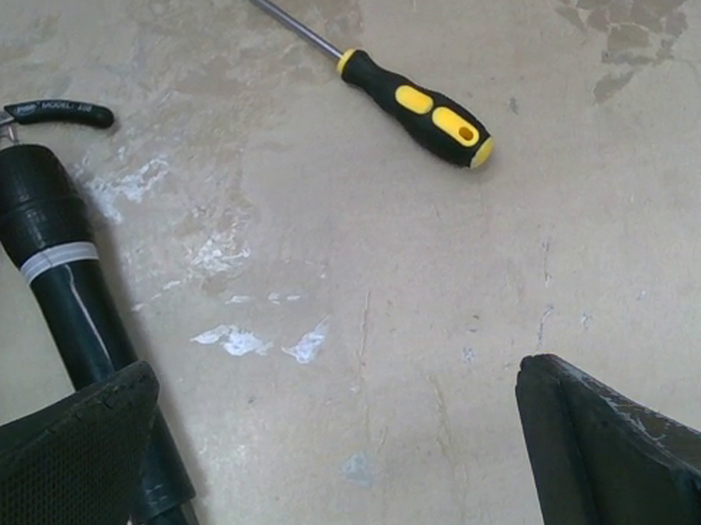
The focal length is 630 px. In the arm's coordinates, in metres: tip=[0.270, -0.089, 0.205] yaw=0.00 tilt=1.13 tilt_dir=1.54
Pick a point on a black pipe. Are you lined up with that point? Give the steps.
Black pipe: at (25, 190)
Where the gripper would land, going straight down: (344, 415)
Offset right in the picture: about -0.163 m
Offset up in the picture: about 0.107 m
Picture right, in the arm's axes = (cos(yaw), sin(yaw)) = (cos(0.00), sin(0.00)) = (1.000, 0.000)
Picture up, in the arm's axes = (-sin(yaw), cos(yaw)) = (0.000, 1.000)
Move = offset right * picture right + offset up * picture up = -0.163 * (1.000, 0.000) + 0.107 * (0.000, 1.000) = (-0.163, 0.107) m
Goal = tip + move = (0.270, -0.089) + (-0.163, 0.107) = (0.107, 0.018) m
Length of the move = sqrt((-0.163)^2 + 0.107^2) = 0.195 m
Lined up (within 0.02 m)? 0.195 >= 0.02, so no
